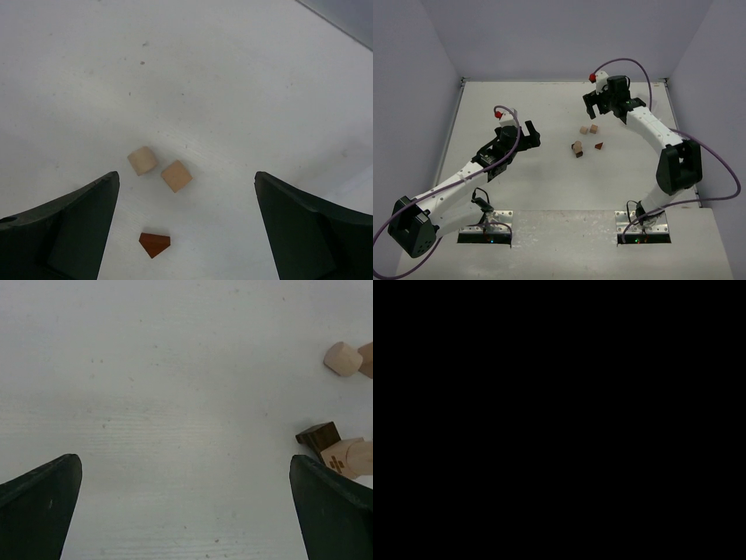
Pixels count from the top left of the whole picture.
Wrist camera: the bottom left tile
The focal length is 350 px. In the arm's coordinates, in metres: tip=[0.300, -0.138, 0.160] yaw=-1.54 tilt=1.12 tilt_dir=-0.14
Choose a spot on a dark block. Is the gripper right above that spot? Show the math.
Dark block: at (318, 436)
Where the gripper would land: (126, 495)
Offset right in the image ≈ 0.180 m
Offset up in the image ≈ 0.058 m
Image right, in the arm's axes = (cos(yaw), sin(yaw)) = (cos(-1.54), sin(-1.54)) = (0.031, -1.000)
Image up, in the arm's axes = (-sin(yaw), cos(yaw)) = (1.000, 0.031)
Move = offset right × image right + offset up × image up = 0.180 × (0.031, -1.000) + 0.058 × (1.000, 0.031) = (0.064, -0.178) m
Goal = tip + move = (0.300, -0.138) + (0.064, -0.178) = (0.364, -0.316) m
Length of the move = √(0.064² + (-0.178)²) = 0.189 m
Lined up (within 0.02 m)? 0.189 ≥ 0.02, so no
